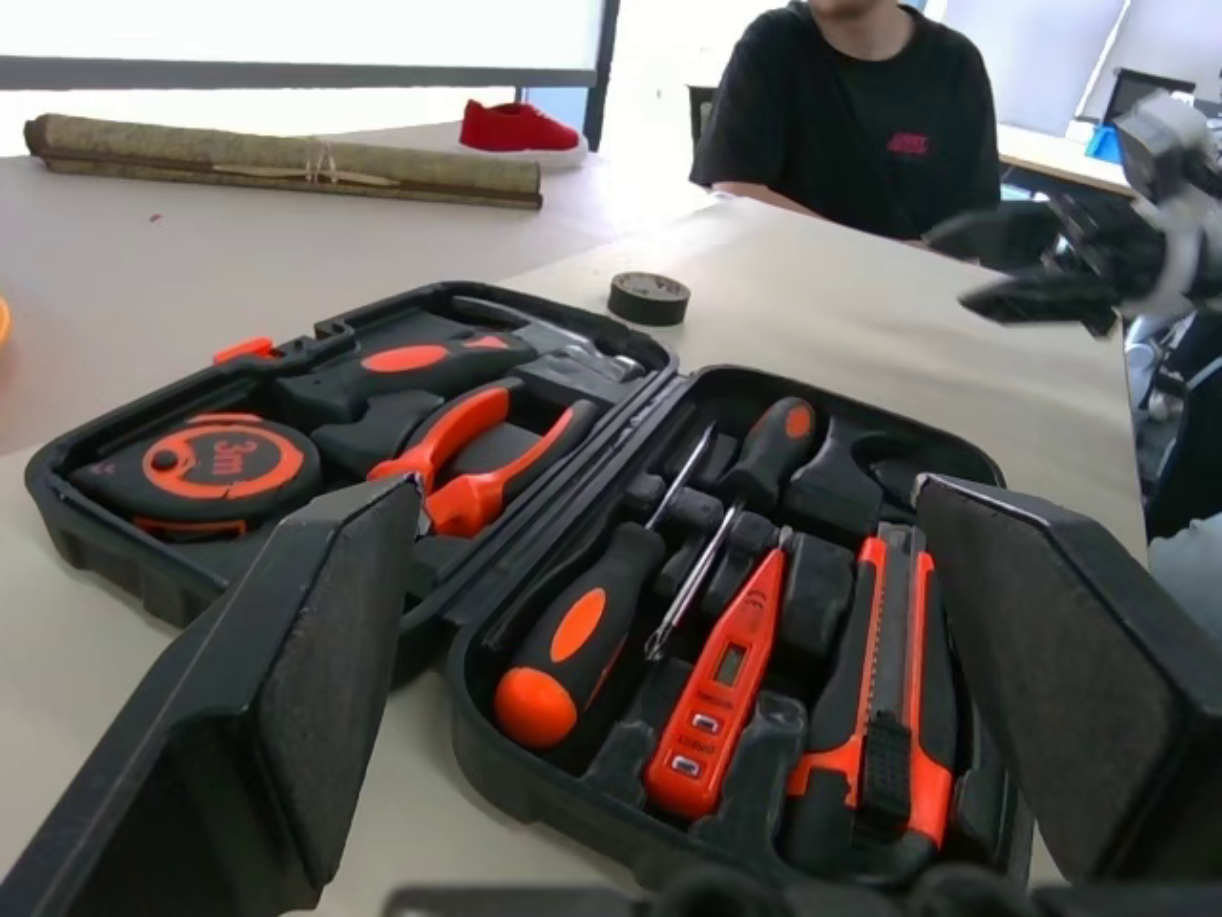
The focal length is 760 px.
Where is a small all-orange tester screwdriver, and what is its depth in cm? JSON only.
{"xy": [694, 755], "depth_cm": 18.7}
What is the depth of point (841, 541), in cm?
28.5
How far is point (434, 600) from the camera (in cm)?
20.7
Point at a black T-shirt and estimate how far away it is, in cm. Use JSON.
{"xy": [881, 144], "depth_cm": 94.3}
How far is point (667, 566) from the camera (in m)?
0.25
